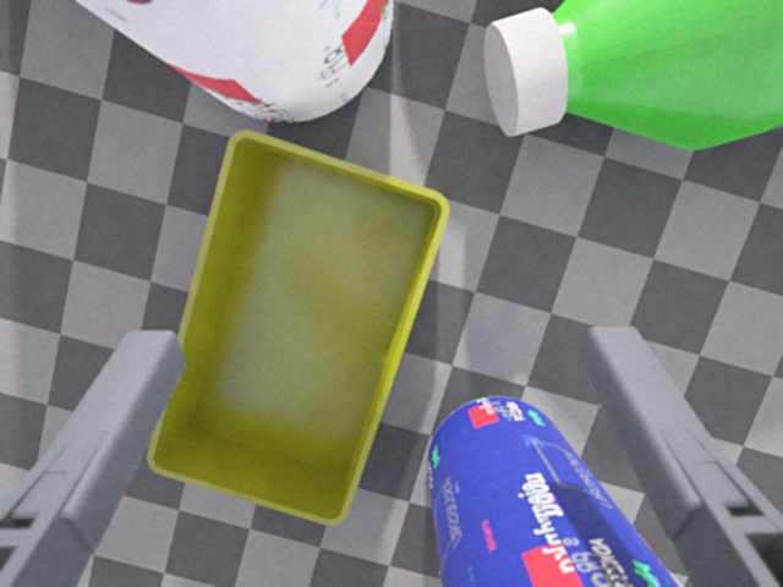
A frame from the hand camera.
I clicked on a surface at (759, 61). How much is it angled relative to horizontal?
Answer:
approx. 45 deg
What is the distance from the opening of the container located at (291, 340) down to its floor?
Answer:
approx. 2.9 cm
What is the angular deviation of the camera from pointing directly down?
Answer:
approx. 9 deg
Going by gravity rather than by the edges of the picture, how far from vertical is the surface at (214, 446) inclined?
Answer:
approx. 0 deg
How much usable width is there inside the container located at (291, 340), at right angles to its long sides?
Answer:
approx. 6.4 cm
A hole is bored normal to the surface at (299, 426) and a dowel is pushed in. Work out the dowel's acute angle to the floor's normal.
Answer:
approx. 0 deg
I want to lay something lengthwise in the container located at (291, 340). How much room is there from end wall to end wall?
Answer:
approx. 11.0 cm
